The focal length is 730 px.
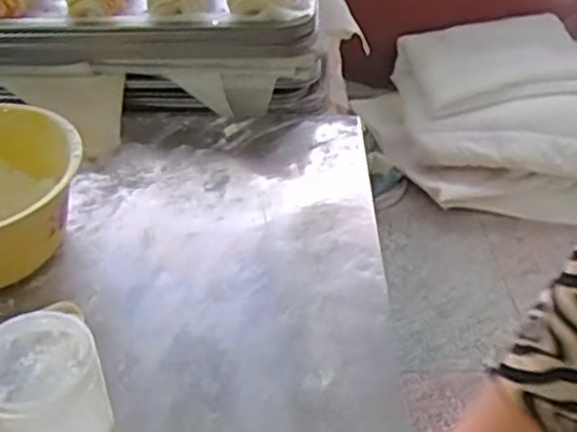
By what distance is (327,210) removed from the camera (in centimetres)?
72.6

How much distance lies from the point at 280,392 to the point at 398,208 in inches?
54.47

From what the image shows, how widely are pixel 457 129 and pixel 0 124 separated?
1.442 meters

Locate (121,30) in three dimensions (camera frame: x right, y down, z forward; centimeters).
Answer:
(-20.1, -22.4, 86.6)

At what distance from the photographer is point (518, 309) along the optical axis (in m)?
1.687

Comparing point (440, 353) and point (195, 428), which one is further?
point (440, 353)

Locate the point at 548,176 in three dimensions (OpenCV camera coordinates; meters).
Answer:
(0.654, -0.101, 1.891)

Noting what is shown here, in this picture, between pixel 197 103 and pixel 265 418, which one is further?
pixel 197 103

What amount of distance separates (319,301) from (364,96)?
5.051 ft

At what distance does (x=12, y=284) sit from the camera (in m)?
0.650

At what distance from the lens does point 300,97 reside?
2.929ft

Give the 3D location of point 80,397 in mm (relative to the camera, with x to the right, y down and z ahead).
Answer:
(-136, 119, 479)

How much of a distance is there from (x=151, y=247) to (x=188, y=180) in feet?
0.353

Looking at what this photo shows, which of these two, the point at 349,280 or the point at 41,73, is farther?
the point at 41,73

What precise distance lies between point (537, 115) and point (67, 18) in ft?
4.632

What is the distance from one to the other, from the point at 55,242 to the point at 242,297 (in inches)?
7.01

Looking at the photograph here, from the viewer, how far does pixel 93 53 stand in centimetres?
87.9

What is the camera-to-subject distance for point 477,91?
1999 mm

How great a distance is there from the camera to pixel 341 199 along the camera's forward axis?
741mm

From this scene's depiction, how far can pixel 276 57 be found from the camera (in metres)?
0.868

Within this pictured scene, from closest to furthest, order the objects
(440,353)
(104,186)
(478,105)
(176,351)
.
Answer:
(176,351), (104,186), (440,353), (478,105)

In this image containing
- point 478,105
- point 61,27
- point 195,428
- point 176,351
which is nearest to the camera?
point 195,428

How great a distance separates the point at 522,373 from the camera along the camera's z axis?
1.333 ft
